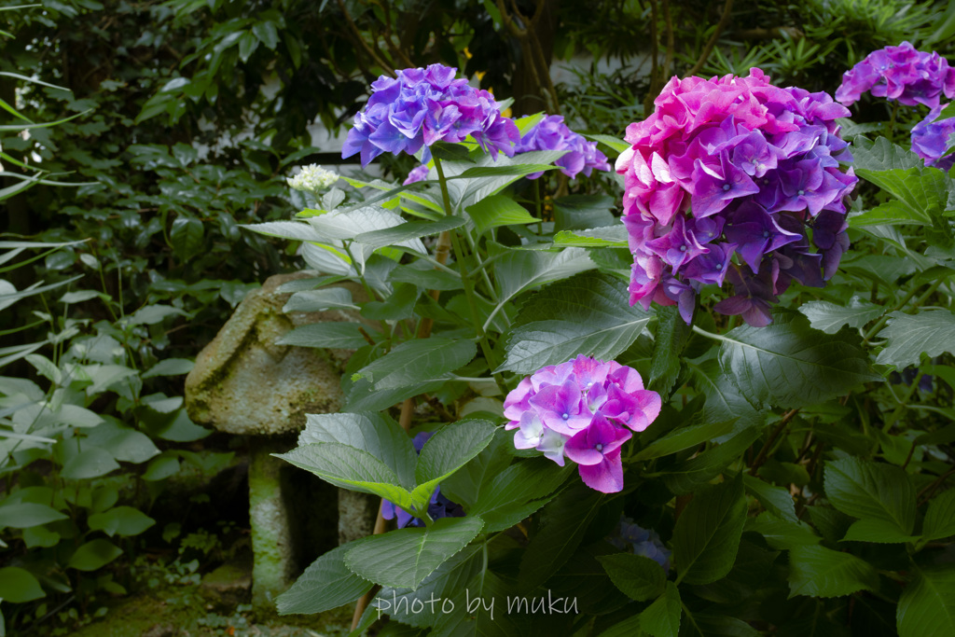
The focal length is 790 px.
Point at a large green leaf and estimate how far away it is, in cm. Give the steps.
Pixel: (793, 362)
Edge pixels: (720, 354), (880, 377)
Size in pixels = sqrt((880 - 720)**2 + (377 - 354)**2) = 162 px
Physical size ~ 14.2 cm
Distance = focal length * physical size / size in pixels = 790 * 14.2 / 162 = 69.2 cm
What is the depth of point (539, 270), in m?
0.875
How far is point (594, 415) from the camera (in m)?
0.645
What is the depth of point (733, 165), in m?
0.621
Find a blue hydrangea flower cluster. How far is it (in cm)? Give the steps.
Pixel: (428, 116)
Edge pixels: (355, 119), (510, 119)
Size in pixels = 510 - 355 = 155 px
Physical size ~ 15.3 cm
Distance = focal length * physical size / size in pixels = 790 * 15.3 / 155 = 78.0 cm
